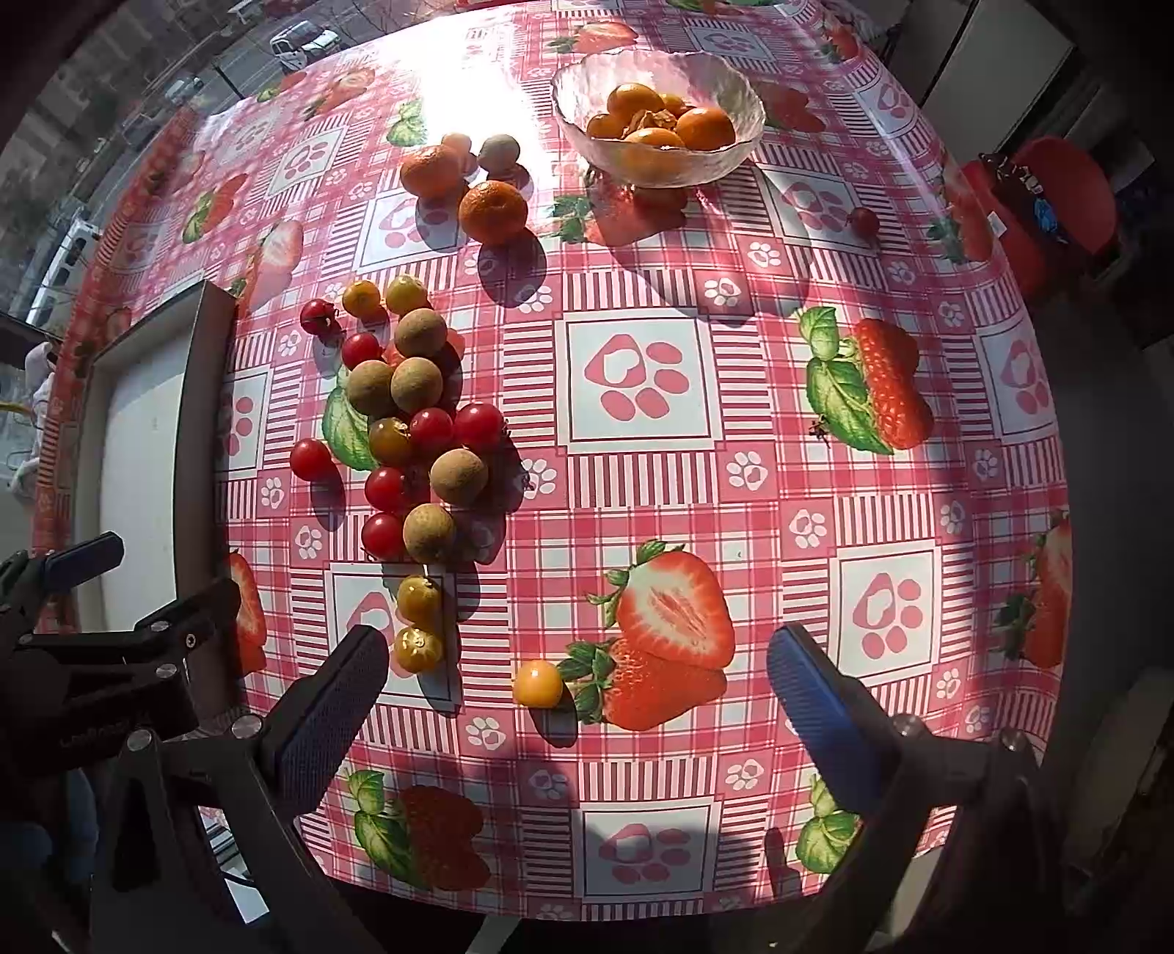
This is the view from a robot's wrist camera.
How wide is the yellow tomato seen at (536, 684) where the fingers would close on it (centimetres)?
2.1 cm

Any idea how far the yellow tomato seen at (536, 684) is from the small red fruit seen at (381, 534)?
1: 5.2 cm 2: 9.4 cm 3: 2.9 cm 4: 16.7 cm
2

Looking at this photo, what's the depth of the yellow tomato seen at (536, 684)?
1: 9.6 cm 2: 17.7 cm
2

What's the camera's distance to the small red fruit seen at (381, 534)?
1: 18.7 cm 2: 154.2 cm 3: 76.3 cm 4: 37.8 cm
1

